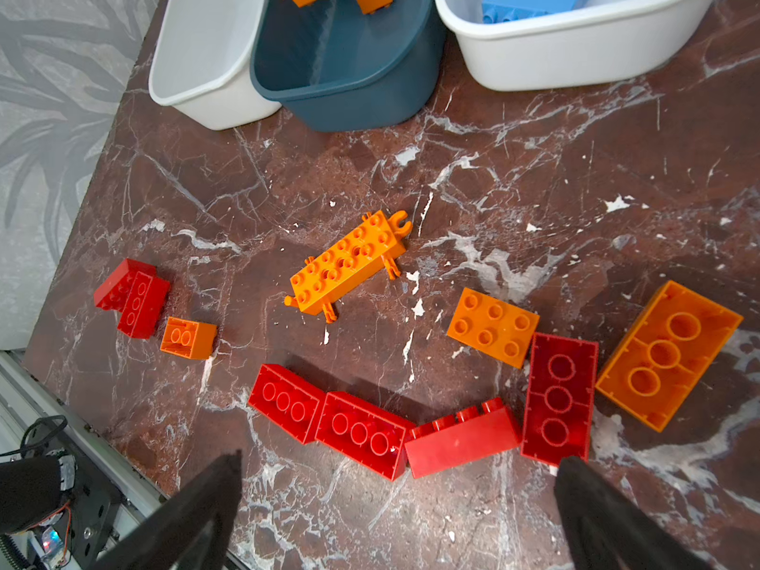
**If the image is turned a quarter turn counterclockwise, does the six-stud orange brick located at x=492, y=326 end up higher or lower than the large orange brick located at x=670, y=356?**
Lower.

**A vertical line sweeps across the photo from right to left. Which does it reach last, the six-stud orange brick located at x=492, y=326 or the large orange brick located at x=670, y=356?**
The six-stud orange brick.

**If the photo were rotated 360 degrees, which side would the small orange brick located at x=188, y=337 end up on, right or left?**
Left.

